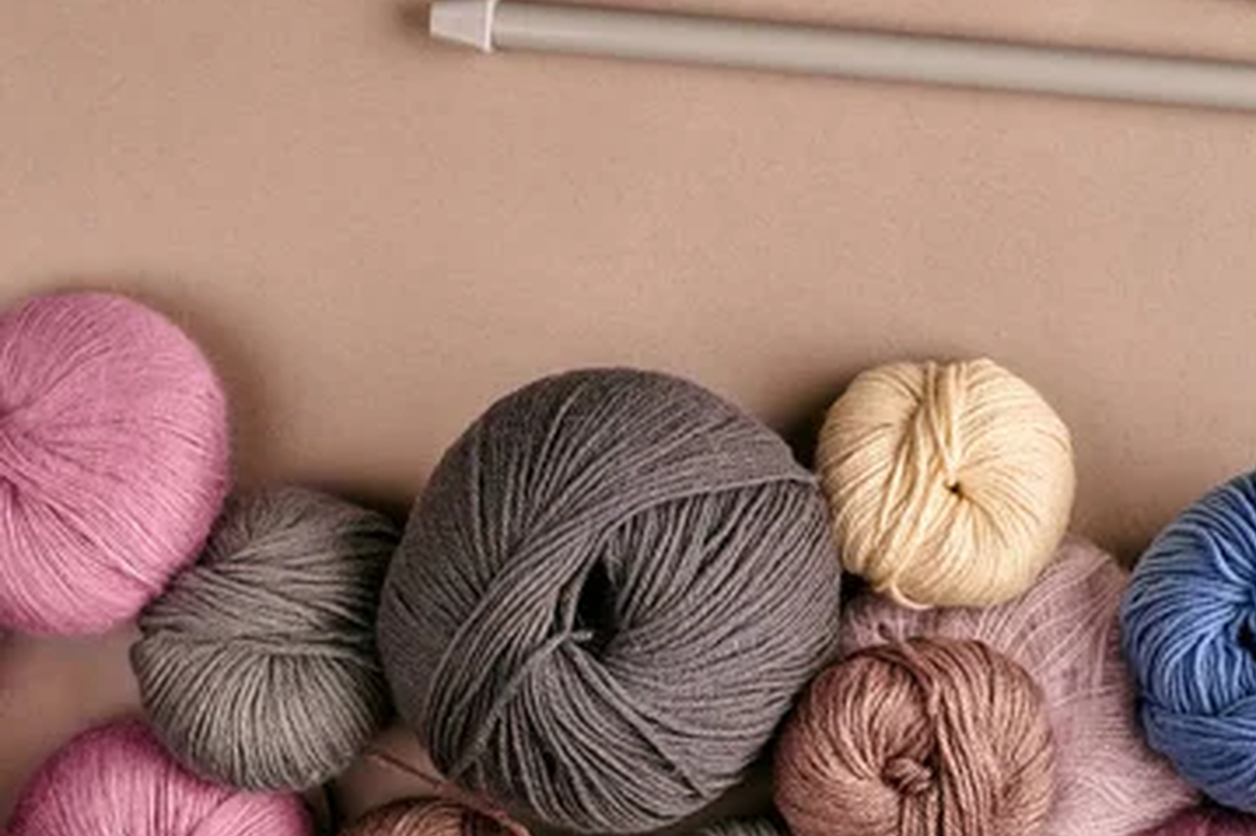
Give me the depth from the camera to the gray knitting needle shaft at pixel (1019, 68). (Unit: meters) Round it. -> 0.85 m.
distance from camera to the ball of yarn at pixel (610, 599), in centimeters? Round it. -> I'd estimate 81 cm.
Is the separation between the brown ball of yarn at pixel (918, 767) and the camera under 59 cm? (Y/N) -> N
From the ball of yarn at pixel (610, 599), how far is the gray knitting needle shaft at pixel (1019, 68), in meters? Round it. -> ~0.18 m
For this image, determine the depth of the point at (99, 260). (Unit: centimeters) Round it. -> Maybe 88 cm.
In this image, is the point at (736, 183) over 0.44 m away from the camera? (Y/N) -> Y
